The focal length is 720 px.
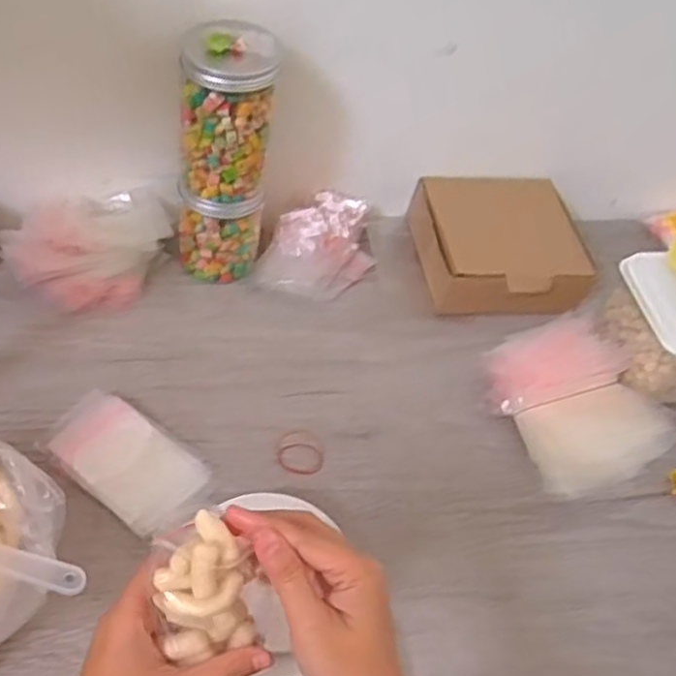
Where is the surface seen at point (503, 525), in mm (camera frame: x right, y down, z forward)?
(146, 174, 673)

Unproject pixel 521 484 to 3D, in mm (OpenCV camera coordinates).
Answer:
(168, 143, 710)

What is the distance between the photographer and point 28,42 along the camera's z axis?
0.713 m

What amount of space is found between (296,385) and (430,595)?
0.245 meters

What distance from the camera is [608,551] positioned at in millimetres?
684

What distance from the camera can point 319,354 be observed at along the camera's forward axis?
2.520 feet

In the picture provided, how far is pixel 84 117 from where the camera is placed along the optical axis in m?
0.767

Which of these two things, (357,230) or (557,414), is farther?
(357,230)

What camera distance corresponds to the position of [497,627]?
1.964 ft

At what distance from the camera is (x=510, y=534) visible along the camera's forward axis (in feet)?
2.196

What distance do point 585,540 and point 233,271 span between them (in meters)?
0.451

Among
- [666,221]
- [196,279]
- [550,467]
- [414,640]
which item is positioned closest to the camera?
[414,640]

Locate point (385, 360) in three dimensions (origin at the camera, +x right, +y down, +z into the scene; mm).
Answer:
(44, 29, 772)

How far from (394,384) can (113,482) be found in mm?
301

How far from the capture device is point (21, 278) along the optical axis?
28.43 inches

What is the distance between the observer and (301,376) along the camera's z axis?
748mm

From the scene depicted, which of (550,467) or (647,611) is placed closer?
(647,611)

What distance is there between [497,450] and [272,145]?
0.401m

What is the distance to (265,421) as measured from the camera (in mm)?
703

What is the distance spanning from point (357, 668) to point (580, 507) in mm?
438

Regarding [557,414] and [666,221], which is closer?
[557,414]

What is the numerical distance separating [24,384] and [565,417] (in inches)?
20.75

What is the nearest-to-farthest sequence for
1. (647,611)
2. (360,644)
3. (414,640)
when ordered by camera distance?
(360,644) → (414,640) → (647,611)
